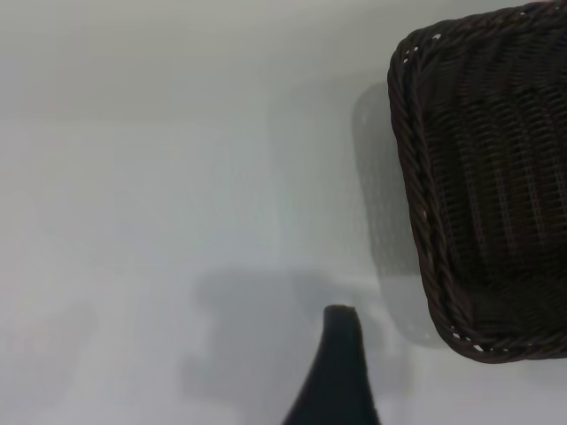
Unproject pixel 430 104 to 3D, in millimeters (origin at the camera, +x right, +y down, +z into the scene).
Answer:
(104, -85, 404)

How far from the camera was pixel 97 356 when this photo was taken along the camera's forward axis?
400 mm

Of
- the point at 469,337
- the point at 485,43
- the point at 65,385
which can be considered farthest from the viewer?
the point at 65,385

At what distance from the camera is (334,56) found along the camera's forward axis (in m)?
0.436

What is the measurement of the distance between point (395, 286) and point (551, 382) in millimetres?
126

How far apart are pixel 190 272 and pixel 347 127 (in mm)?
165

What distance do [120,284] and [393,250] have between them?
206mm

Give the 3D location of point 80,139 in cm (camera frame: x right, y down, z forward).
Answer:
(-16.4, -6.3, 42.9)

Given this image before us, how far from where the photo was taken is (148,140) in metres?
0.428

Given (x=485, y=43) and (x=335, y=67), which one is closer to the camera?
(x=485, y=43)

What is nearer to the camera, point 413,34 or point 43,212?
point 413,34

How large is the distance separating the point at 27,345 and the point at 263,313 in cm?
17.4

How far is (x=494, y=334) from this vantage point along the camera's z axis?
306mm

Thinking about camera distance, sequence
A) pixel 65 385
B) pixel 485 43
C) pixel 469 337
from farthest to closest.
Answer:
pixel 65 385 → pixel 485 43 → pixel 469 337

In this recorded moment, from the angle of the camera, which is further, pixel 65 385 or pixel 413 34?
pixel 65 385

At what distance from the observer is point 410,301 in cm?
40.1

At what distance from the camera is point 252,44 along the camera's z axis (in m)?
0.440

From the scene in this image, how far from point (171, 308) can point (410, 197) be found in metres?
0.196

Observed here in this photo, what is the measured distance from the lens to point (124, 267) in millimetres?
411

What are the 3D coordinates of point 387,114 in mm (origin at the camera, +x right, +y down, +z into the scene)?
(77, -82, 427)

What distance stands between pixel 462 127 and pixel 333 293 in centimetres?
15.7

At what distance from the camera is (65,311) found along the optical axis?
406mm

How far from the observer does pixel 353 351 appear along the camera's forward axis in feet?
0.337
